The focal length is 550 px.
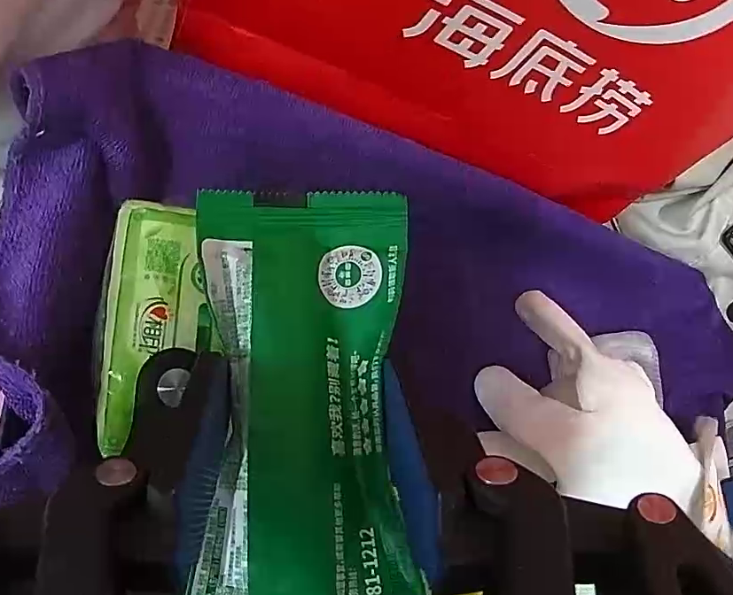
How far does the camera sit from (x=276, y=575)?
0.11 metres

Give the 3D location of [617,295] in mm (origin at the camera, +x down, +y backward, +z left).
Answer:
(2, -264, -131)

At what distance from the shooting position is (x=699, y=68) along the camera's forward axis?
15.6 cm

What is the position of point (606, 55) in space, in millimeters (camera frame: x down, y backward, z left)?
(-77, -155, -82)

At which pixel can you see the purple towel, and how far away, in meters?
(491,236), 0.224 meters

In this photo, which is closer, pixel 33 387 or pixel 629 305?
pixel 33 387

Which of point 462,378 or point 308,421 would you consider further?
point 462,378

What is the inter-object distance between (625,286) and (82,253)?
25.0 cm

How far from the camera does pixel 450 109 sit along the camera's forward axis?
0.605ft

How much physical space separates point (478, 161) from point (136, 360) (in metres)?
0.15

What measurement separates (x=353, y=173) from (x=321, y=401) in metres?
0.10

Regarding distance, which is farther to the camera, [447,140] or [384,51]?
[447,140]

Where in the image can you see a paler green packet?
(145,316)

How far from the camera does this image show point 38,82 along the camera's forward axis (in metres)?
0.11

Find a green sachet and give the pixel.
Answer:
[305, 413]

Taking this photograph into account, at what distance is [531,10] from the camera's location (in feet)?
0.46

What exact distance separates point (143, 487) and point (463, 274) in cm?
16.9

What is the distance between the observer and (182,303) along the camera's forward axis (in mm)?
140

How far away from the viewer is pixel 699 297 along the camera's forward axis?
28.1 centimetres

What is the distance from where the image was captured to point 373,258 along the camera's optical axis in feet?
0.43
